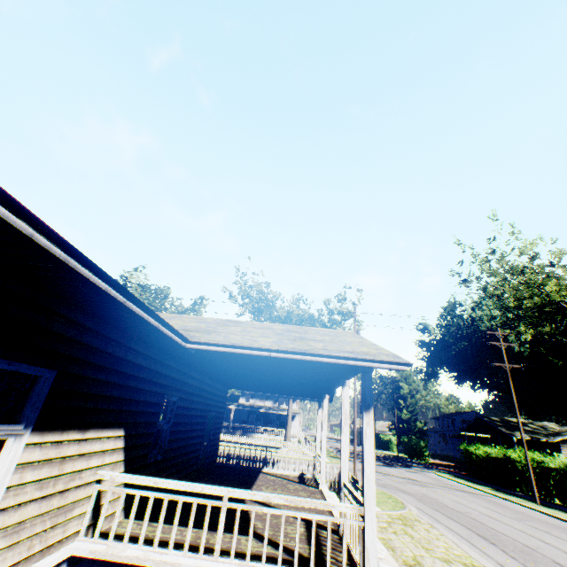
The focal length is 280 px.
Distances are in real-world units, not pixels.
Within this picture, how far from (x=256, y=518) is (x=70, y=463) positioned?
4794 mm

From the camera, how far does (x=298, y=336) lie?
26.2 ft

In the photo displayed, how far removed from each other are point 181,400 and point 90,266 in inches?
284

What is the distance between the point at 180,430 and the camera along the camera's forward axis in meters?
8.95

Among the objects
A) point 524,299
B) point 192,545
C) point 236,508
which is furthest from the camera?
point 524,299

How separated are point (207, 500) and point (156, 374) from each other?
10.5ft

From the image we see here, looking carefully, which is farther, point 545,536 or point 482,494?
point 482,494

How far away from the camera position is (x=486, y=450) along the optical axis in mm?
27594

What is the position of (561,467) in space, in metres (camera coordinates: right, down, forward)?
(19.07, 12.62, 19.47)

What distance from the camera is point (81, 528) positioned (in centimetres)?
488

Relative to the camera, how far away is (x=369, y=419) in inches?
214

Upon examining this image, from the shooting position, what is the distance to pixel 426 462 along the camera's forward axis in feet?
134

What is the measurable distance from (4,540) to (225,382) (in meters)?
9.00

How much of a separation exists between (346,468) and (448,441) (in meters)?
80.0

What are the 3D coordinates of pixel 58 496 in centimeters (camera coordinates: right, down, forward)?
(-344, 325, 432)

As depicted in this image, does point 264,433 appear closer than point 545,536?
No

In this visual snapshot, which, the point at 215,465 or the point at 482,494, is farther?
the point at 482,494

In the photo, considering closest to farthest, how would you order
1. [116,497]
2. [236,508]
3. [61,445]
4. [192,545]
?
[61,445]
[192,545]
[116,497]
[236,508]

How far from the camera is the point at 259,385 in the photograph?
12258 millimetres

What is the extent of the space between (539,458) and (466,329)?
158ft

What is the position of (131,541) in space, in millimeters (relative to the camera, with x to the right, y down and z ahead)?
(-2766, 4701, 5160)

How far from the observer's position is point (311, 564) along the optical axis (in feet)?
15.1

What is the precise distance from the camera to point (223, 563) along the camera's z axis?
4.61 meters
